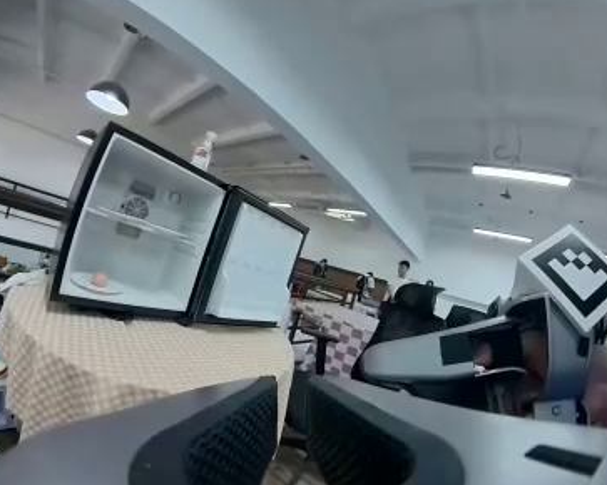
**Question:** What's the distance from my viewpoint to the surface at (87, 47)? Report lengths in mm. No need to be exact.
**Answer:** It's about 2522 mm away.

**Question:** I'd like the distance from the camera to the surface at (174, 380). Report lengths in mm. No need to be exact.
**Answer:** About 447 mm from the camera.

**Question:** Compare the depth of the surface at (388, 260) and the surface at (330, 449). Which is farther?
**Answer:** I think the surface at (388, 260).

